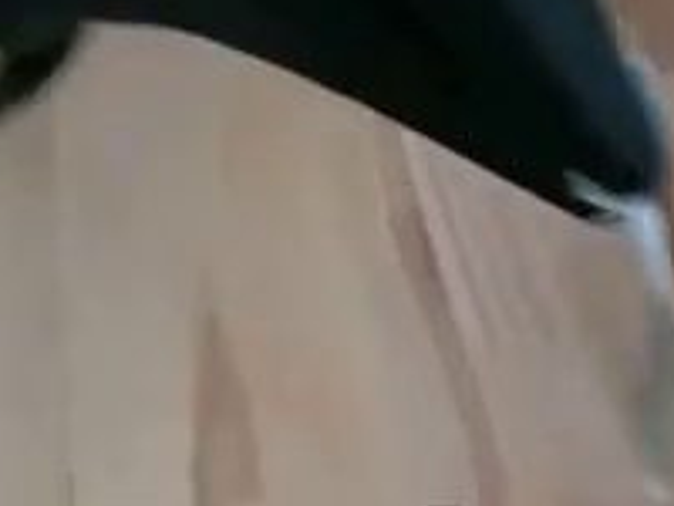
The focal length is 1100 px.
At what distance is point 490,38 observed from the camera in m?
0.13

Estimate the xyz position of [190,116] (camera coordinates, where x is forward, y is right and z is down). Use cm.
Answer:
(59.1, -7.0, -6.8)

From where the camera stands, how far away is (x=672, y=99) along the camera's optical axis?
48.0 centimetres

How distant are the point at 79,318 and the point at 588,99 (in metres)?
0.43

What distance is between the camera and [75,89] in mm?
639

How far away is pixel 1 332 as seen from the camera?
1.805ft

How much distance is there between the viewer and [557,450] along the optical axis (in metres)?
0.40

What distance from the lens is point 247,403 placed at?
1.546 feet

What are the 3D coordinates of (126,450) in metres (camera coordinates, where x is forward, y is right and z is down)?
(0.480, -0.086, 0.084)

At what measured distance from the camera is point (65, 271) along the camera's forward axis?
55.8cm

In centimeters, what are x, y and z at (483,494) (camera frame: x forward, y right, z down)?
(40.3, 5.5, 9.1)

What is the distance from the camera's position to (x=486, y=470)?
0.41 meters

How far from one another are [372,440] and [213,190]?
17.1 centimetres

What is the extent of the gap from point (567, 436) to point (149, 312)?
0.692 feet

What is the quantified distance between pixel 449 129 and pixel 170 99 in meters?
0.48

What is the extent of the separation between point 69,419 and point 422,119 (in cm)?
39.1

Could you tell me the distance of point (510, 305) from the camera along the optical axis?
1.474ft
